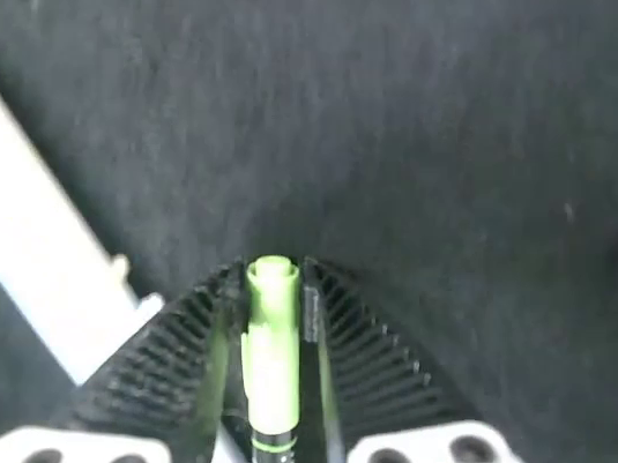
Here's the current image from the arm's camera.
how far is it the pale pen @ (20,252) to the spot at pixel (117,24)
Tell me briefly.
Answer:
Around 5.7 centimeters.
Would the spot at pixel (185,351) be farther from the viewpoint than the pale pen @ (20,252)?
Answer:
No.
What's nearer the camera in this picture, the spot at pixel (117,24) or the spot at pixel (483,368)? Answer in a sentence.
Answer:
That would be the spot at pixel (117,24).
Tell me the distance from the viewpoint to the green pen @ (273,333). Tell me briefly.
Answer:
12.4 centimeters from the camera.
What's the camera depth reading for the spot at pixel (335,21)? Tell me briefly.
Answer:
About 10.9 centimeters from the camera.
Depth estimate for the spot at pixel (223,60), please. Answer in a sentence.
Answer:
It's about 11.3 centimeters away.
